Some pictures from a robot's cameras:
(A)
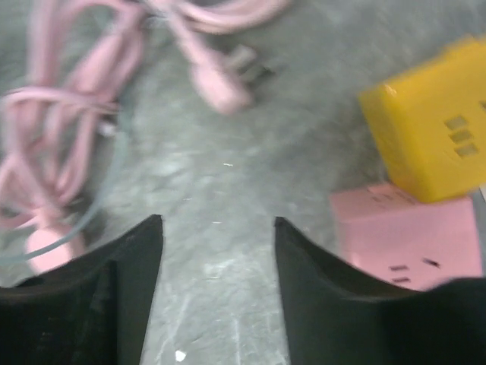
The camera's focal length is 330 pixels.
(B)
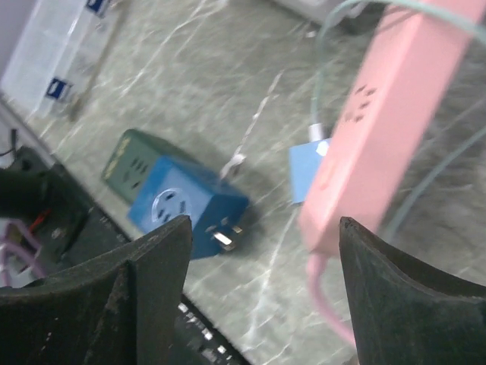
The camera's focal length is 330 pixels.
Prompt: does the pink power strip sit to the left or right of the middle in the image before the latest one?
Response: right

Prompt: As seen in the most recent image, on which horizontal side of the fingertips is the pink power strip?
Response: right

